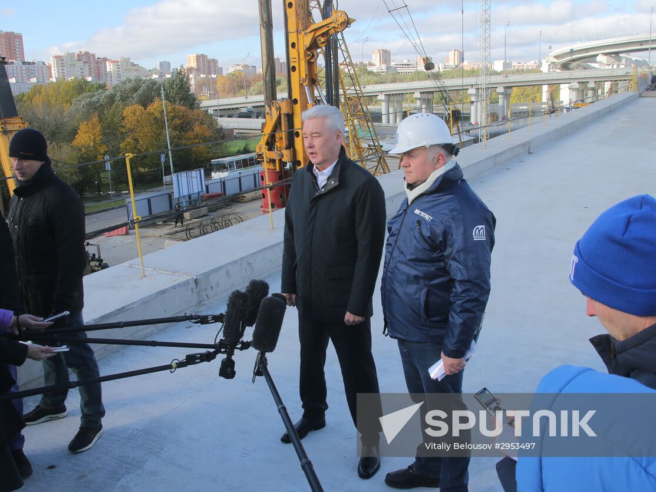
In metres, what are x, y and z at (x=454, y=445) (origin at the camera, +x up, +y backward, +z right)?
(-0.90, -2.53, 0.57)

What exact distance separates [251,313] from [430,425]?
3.73 feet

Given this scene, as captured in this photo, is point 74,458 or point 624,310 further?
point 74,458

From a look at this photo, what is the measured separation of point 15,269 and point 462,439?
2405 millimetres

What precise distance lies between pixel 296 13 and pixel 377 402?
11.5 m

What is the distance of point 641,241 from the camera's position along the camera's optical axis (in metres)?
1.14

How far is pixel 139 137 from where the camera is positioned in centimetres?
5030

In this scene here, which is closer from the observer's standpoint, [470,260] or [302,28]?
[470,260]

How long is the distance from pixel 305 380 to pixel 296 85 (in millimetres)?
11287

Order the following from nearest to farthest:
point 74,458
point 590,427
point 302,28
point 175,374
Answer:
point 590,427, point 74,458, point 175,374, point 302,28

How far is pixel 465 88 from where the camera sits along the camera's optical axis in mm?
74096

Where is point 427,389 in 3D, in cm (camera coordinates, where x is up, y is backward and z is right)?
(-67, -261, 46)

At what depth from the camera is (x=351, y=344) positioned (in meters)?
3.02

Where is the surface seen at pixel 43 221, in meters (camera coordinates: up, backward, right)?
(0.13, -3.00, -1.53)

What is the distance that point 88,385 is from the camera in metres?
3.10

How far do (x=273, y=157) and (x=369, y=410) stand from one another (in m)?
11.3

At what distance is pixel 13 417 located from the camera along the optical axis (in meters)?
2.36

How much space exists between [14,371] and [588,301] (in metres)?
3.11

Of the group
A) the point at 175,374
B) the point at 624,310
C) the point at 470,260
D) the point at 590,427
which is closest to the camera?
the point at 590,427

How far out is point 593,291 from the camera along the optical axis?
48.1 inches

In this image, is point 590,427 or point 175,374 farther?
point 175,374

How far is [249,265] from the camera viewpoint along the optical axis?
528cm

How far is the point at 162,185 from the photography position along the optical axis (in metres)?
46.8
